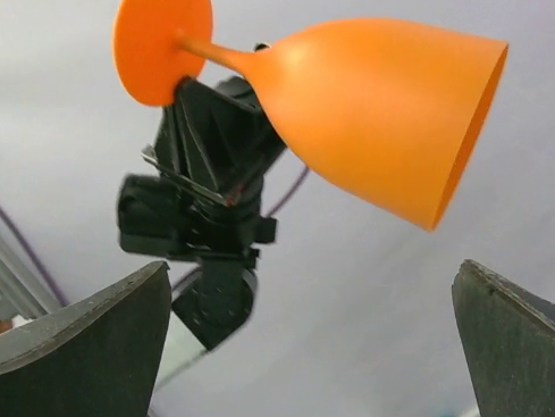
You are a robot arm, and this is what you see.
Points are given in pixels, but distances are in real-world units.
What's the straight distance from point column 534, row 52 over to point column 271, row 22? 378 mm
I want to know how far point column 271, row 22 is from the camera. 702 mm
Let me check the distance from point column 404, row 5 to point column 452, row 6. 67 mm
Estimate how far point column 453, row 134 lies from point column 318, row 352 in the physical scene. 656 mm
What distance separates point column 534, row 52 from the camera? 674 mm
